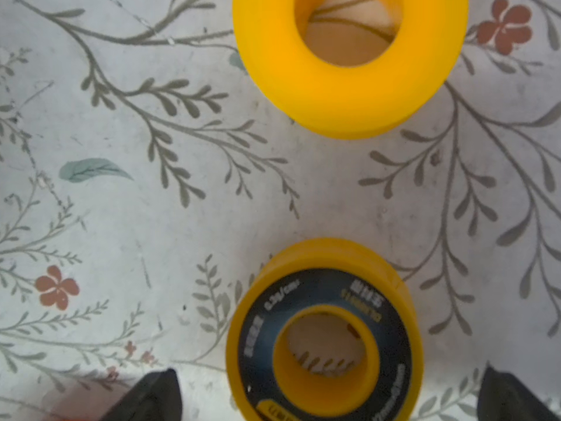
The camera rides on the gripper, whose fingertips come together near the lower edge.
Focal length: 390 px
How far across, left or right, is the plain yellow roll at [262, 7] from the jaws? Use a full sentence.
The lateral shift required before the jaws line up with the plain yellow roll at [262, 7] is 0.017 meters left.
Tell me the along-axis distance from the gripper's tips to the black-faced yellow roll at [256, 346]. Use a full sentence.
The approach-axis offset between the TCP and the black-faced yellow roll at [256, 346] is 0.013 meters.
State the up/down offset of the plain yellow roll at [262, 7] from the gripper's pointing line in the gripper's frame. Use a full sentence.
In the wrist camera image, the vertical offset of the plain yellow roll at [262, 7] from the gripper's pointing line is 0.079 meters up.
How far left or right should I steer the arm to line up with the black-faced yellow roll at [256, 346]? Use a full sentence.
The horizontal offset in the image from the tool tip to the black-faced yellow roll at [256, 346] is 0.020 meters left.
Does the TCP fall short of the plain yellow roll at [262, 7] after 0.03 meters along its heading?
Yes.
